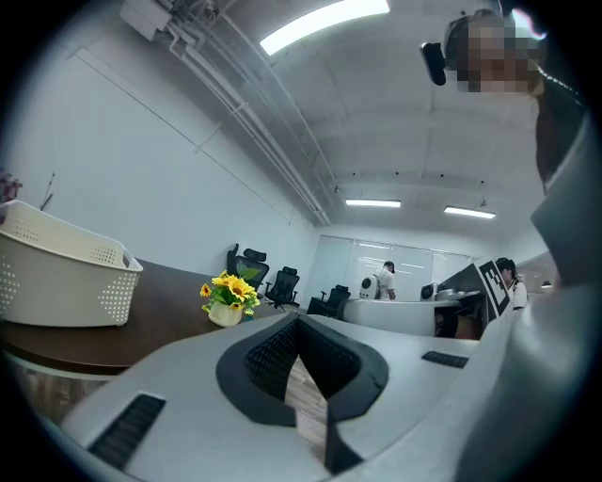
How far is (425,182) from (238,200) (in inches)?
154.44

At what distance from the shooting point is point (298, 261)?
13.025 feet

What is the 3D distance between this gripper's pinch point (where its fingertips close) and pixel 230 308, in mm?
408

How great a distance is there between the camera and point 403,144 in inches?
81.96

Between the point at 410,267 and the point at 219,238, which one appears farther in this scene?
the point at 410,267

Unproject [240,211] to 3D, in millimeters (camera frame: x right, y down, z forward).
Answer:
(-1015, -480, 2267)

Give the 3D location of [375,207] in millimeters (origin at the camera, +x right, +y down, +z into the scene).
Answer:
(2245, -963, 3899)

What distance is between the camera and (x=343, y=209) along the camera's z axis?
4.367 metres

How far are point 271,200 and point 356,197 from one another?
252.0 cm

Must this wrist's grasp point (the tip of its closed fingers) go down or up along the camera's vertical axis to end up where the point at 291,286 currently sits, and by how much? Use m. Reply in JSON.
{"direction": "down", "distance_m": 0.944}

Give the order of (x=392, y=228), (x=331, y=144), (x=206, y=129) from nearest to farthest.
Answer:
(x=206, y=129)
(x=331, y=144)
(x=392, y=228)

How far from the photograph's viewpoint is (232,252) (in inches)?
82.82

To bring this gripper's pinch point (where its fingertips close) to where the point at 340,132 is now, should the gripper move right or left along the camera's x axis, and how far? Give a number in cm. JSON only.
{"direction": "right", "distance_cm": 74.0}

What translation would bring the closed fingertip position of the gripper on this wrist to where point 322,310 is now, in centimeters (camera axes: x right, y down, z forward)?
(51.5, 165.3, 309.8)

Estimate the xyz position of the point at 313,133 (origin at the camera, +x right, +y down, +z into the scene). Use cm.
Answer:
(26.5, -215.3, 246.7)

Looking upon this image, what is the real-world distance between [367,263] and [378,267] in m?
0.319

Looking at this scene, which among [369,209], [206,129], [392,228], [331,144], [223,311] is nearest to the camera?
[223,311]

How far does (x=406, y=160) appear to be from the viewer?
7.753ft

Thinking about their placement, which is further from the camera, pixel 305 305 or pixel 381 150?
pixel 305 305

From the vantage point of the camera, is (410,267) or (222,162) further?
(410,267)

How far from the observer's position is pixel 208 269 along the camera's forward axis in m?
1.898

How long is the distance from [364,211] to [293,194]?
218.8cm

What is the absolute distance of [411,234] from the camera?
3219 mm

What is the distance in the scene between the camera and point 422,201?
302.6 cm

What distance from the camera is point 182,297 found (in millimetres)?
449

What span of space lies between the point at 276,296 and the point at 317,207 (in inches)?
90.47

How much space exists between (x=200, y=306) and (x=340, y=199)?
4343 mm
